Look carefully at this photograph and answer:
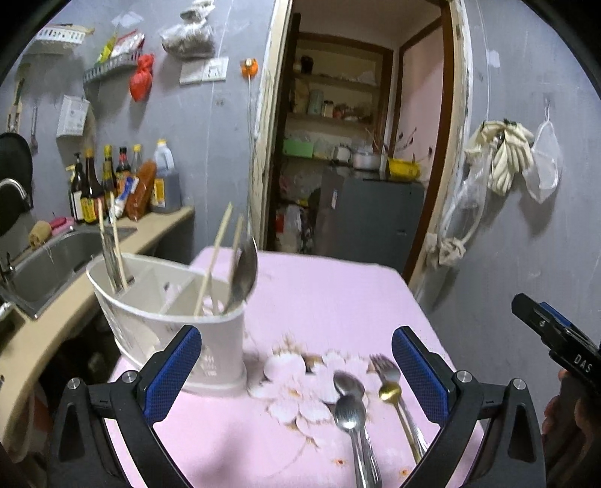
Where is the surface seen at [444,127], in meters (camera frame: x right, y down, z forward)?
(0.599, -0.544, 0.675)

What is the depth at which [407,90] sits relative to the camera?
1.23 metres

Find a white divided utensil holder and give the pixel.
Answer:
(169, 312)

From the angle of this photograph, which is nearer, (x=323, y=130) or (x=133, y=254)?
(x=133, y=254)

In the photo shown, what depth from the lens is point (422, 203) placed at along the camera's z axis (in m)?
1.16

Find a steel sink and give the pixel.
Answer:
[41, 263]

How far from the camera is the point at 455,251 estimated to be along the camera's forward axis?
0.68 metres

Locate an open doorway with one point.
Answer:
(357, 150)

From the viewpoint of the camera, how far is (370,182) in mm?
1082

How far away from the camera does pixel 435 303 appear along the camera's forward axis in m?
0.94

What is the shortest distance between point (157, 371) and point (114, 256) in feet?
0.71

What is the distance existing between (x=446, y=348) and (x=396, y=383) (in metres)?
0.79

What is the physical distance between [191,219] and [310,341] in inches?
27.05

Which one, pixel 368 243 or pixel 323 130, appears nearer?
pixel 368 243

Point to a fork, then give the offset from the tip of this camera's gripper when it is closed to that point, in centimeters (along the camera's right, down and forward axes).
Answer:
[387,370], offset (12.5, 11.5, 14.7)

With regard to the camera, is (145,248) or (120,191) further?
(120,191)

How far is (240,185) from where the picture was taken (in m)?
0.74

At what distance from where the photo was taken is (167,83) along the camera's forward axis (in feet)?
1.75

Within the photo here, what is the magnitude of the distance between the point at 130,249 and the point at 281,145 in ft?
4.59

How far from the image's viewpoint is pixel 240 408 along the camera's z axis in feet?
0.69

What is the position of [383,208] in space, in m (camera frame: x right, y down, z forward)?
(0.461, -0.283, 1.154)

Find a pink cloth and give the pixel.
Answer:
(331, 293)

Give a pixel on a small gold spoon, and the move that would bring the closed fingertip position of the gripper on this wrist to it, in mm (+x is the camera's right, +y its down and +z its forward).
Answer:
(391,394), offset (115, 127, 101)
